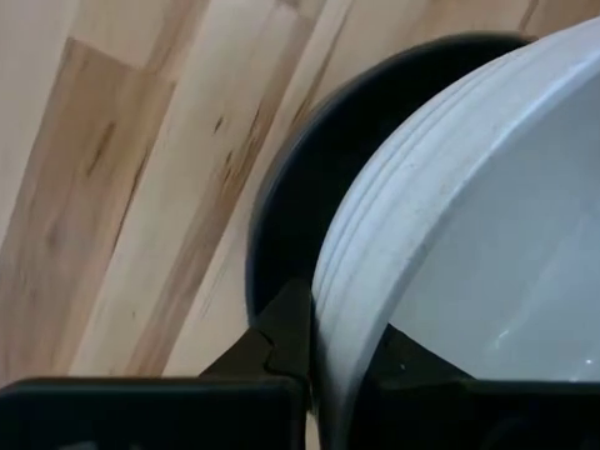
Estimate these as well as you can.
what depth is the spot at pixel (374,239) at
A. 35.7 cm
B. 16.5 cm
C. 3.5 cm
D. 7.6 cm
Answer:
D
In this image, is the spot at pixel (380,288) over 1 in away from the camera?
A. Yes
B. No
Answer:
A
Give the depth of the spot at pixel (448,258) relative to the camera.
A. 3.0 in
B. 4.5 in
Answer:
B
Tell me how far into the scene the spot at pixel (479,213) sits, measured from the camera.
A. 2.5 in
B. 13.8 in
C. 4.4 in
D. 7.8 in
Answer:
C
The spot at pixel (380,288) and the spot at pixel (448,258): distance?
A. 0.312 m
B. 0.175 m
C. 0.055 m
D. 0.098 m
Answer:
C
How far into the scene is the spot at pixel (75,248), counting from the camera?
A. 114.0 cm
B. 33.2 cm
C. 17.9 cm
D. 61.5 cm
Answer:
C
